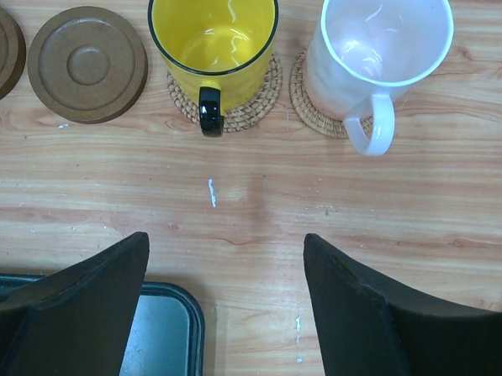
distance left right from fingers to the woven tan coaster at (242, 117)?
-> 10 millimeters to the right
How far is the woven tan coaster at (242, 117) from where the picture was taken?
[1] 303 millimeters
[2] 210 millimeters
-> 1
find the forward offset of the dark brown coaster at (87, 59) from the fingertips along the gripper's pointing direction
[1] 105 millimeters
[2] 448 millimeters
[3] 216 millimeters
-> 3
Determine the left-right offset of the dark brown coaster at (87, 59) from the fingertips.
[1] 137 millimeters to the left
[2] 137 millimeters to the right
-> 1
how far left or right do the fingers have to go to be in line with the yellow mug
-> 17 millimeters to the left
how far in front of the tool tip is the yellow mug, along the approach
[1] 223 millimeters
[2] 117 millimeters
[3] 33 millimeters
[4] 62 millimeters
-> 1
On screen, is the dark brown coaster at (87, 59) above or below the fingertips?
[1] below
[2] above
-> 2
